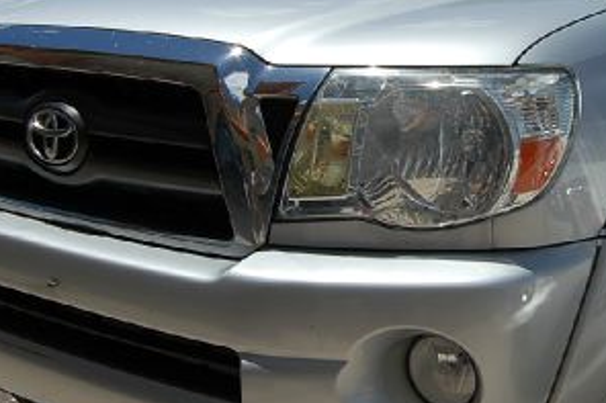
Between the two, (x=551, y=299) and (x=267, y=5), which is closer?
(x=551, y=299)

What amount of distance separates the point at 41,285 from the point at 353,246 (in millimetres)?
674

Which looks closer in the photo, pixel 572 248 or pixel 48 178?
pixel 572 248

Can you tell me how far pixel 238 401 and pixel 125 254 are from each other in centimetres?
35

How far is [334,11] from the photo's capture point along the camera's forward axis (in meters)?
2.26

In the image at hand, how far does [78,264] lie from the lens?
221 cm

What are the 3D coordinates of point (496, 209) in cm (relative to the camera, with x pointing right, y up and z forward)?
(33, -1, 192)

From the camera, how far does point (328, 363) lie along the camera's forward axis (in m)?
1.96

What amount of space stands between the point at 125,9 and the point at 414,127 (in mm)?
771

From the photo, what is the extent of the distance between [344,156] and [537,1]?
63 centimetres

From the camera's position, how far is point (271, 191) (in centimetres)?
203

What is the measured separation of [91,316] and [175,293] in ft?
1.08

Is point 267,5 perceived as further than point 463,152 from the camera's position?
Yes

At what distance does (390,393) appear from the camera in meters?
2.01

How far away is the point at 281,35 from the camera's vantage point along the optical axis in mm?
2112

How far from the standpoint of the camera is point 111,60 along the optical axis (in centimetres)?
222

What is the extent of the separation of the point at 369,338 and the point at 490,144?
0.39m

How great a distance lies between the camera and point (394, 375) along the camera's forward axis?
6.58ft

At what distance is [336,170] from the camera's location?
2.00 meters

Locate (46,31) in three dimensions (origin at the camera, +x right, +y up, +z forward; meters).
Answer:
(-0.53, 0.35, 2.39)

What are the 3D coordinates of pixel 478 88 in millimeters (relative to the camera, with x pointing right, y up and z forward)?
(304, 195, 1944)
